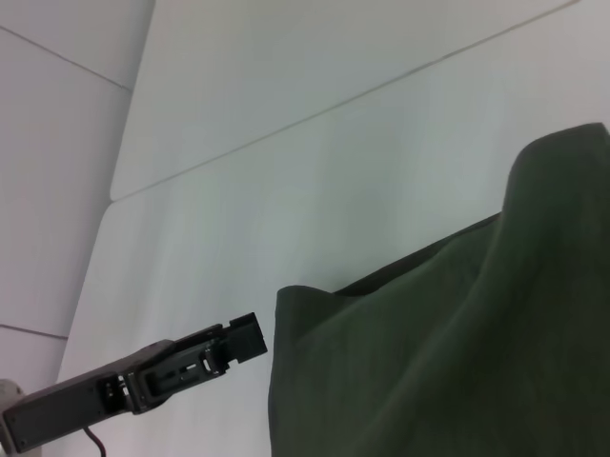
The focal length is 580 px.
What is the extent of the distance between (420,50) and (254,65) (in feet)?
0.832

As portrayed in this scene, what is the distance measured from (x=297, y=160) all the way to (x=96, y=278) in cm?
43.4

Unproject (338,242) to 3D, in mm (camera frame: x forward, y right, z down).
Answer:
(433, 21, 9)

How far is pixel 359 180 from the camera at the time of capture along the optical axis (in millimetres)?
437

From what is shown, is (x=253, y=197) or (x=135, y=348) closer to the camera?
(x=253, y=197)

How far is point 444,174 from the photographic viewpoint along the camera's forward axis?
0.375 meters

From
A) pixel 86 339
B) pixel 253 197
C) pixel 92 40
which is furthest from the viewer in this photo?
pixel 92 40

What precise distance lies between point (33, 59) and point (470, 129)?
73.1cm

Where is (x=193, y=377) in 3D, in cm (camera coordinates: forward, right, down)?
(32.3, -6.6, 8.2)

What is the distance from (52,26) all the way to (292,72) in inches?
20.20

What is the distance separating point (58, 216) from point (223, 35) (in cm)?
36.8

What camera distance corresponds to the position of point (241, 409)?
0.460 meters

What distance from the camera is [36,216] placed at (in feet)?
2.740

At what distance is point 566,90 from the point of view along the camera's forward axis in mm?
327

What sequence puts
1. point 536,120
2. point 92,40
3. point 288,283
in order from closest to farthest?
point 536,120
point 288,283
point 92,40

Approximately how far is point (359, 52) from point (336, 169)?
0.349 ft

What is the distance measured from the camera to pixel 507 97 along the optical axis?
1.169 ft

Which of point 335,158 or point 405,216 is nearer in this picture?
point 405,216

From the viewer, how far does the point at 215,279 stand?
55.7 cm

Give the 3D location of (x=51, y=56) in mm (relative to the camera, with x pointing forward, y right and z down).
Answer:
(878, -390, -263)

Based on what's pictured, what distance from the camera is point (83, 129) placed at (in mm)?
895

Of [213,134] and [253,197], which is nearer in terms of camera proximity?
[253,197]

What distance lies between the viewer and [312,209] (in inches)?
18.54
